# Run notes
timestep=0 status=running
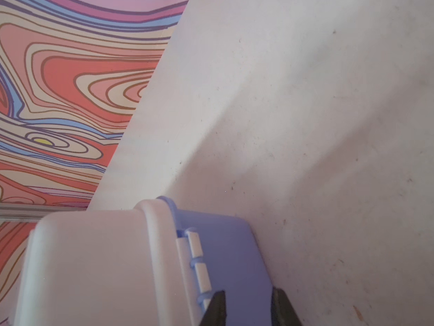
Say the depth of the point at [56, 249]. ~109 millimetres
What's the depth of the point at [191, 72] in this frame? ~315 millimetres
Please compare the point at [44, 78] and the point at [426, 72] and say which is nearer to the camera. the point at [426, 72]
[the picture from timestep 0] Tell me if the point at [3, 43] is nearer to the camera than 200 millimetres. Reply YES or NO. NO
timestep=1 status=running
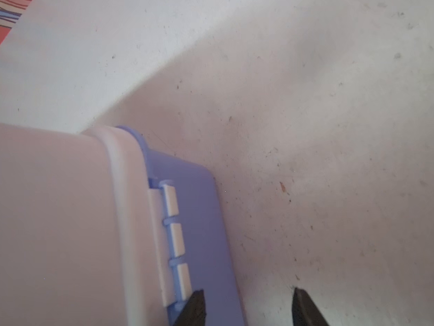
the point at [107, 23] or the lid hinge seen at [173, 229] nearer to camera the lid hinge seen at [173, 229]
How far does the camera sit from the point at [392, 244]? ~107 millimetres
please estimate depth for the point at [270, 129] ~154 millimetres
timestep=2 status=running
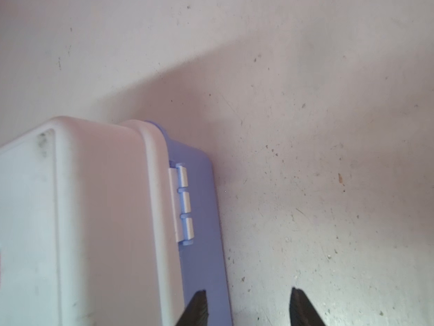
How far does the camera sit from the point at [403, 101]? ~149 millimetres
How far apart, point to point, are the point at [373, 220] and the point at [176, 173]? ~140 millimetres
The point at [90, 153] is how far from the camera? ~125 millimetres
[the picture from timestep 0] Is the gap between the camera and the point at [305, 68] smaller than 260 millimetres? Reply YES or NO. YES
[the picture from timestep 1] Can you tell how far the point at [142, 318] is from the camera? ~90 millimetres
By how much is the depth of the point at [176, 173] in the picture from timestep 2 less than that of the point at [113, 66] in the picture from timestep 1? 106 millimetres
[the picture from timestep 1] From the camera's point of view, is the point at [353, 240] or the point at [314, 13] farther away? the point at [314, 13]
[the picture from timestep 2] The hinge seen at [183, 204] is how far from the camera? ~159 millimetres
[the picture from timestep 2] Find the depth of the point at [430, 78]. ~142 millimetres
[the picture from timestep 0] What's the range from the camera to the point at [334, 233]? ~126 millimetres
